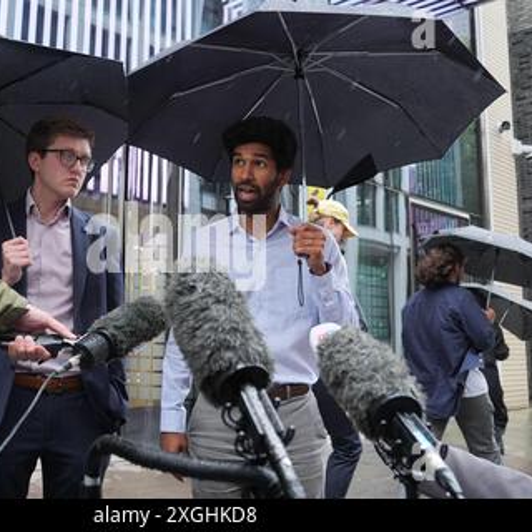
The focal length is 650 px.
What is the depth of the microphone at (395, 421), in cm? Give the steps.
Edge pixels: (324, 323), (461, 498)
Actual size parallel to the image plane ≈ 42.1 cm
Size in pixels = √((461 - 324)² + (498 - 323)²) = 222 px
Distance = focal length × actual size / size in pixels = 650 × 42.1 / 222 = 123.3 cm
